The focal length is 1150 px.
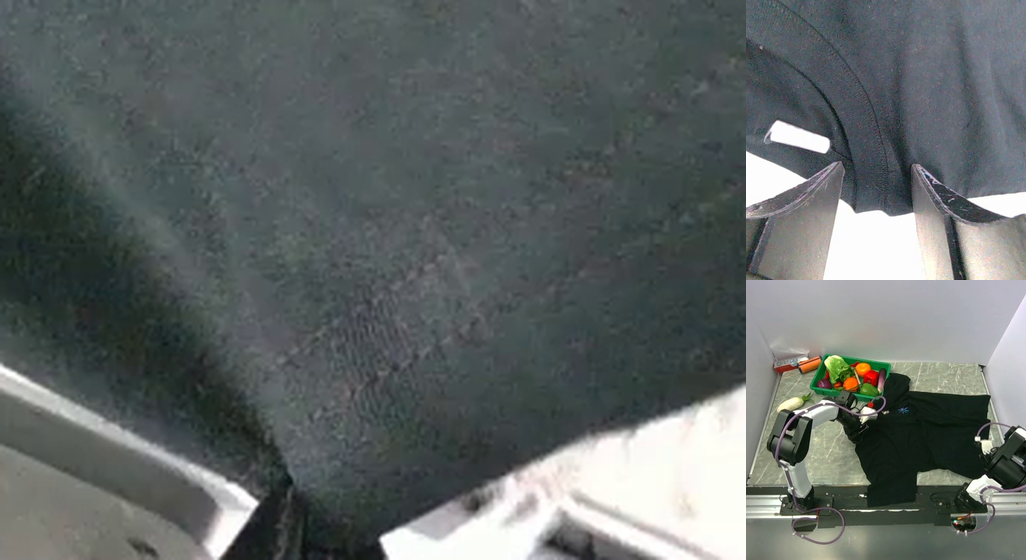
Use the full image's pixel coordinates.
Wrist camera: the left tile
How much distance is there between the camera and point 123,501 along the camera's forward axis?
7.73 inches

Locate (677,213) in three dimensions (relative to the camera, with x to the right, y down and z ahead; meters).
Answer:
(0.031, -0.007, 0.118)

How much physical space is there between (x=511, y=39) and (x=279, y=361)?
5.3 centimetres

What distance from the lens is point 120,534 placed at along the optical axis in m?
0.210

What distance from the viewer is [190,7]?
5.02 inches

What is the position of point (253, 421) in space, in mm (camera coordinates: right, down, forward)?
(-16, 19, 152)

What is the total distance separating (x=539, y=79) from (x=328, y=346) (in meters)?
0.044

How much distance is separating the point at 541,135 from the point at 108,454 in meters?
0.107

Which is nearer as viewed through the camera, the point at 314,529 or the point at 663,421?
the point at 314,529

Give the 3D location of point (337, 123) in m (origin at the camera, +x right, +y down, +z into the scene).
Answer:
(-0.004, -0.017, 0.130)

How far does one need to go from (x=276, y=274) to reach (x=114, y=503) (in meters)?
0.076

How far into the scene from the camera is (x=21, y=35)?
5.43 inches

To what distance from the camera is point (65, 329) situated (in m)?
0.164

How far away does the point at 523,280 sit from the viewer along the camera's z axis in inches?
5.09

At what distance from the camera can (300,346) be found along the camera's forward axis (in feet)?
0.477

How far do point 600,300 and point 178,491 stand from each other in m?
0.097

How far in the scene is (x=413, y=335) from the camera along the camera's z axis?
137 millimetres

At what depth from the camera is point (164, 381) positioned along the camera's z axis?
0.528 feet

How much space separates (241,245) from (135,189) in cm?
1.6
